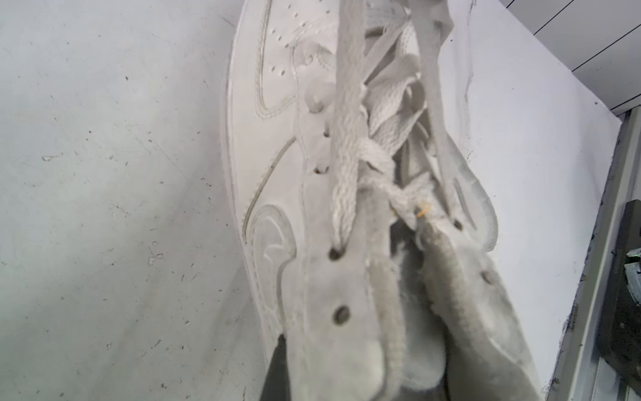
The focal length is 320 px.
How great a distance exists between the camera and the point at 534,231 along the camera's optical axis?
0.32 meters

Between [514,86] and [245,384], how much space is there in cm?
41.4

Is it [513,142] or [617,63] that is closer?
[513,142]

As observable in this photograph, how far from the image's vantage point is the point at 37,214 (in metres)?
0.15

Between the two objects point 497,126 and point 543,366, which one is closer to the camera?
point 543,366

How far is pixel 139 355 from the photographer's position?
157 mm

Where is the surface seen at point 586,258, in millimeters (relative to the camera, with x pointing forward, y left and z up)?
(340, -261, -52)

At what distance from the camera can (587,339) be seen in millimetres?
295

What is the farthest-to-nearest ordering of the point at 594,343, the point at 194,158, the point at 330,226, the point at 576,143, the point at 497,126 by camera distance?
1. the point at 576,143
2. the point at 497,126
3. the point at 594,343
4. the point at 194,158
5. the point at 330,226

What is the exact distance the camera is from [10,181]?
0.15 metres

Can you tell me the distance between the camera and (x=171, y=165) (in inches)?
7.51

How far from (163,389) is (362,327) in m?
0.14

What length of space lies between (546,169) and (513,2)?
311mm

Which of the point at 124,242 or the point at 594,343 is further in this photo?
the point at 594,343

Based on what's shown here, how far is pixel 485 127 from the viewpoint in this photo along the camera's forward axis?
34.0cm

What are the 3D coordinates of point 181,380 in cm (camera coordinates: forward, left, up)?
(16.2, 7.2, -8.6)

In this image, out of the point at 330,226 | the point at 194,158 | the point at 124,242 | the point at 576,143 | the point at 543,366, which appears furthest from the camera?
the point at 576,143

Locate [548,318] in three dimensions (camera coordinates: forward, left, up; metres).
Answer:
(0.286, -0.187, -0.090)

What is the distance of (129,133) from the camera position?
0.609ft

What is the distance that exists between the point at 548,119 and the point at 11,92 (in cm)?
50.8

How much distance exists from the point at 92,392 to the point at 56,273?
5.7 cm

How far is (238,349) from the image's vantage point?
17.7 centimetres

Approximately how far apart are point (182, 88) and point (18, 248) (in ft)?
0.42
